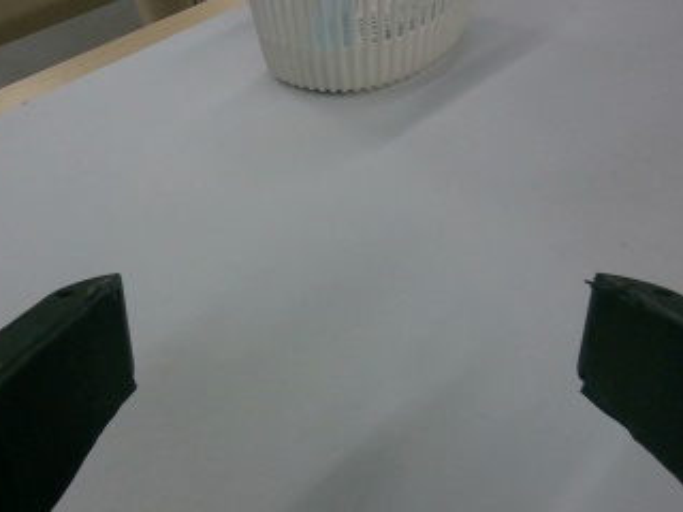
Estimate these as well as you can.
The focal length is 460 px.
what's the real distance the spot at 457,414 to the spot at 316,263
~3.3 inches
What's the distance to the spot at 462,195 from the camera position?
~8.8 inches
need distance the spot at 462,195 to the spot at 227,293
~4.7 inches
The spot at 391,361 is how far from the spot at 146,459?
~3.6 inches
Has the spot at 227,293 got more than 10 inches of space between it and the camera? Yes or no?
No
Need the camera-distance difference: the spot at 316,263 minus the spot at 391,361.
~1.3 inches
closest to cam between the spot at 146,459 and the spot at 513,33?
The spot at 146,459
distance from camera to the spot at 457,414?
~6.2 inches
